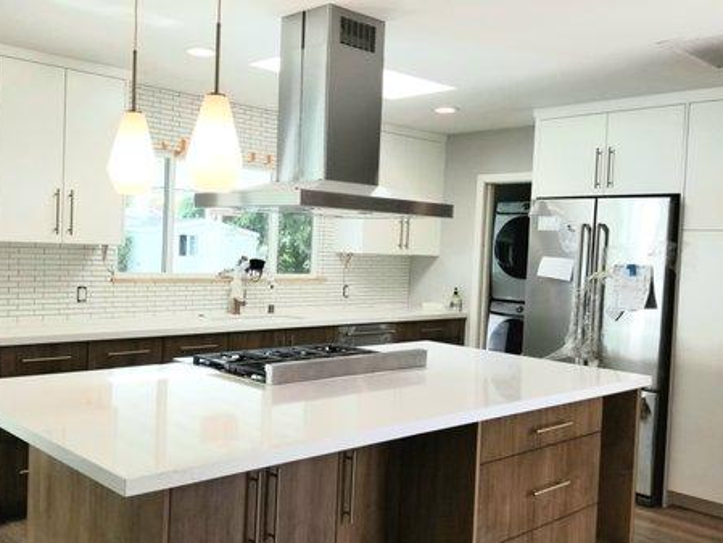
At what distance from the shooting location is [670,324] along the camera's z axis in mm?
4437

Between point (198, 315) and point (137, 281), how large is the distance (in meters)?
0.47

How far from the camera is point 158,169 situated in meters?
4.78

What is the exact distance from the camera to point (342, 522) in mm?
2434

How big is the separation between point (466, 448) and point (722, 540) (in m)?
2.19

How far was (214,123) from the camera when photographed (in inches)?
85.6

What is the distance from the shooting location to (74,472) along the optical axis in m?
2.09

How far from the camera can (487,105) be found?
4993 mm

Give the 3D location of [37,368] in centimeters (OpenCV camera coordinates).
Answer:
(-155, 46, 352)

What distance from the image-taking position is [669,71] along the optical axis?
400 centimetres

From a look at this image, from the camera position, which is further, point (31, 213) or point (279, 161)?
point (31, 213)

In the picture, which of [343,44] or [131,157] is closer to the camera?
[131,157]

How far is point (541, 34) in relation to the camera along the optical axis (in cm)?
335

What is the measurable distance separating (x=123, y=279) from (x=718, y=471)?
361cm

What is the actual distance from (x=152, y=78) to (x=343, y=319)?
6.37 ft

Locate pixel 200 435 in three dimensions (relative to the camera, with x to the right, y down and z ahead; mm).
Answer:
(-414, 422, 1908)

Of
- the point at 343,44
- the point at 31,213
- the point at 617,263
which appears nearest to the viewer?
the point at 343,44

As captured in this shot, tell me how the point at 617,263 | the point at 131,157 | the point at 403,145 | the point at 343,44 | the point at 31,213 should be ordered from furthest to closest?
the point at 403,145, the point at 617,263, the point at 31,213, the point at 343,44, the point at 131,157

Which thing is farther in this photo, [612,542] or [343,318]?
[343,318]

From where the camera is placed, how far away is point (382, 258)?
20.7 ft

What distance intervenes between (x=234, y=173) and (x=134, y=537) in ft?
3.42

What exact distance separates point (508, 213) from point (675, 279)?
5.30 feet

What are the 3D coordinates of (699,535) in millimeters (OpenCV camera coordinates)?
(1741, 1363, 3983)
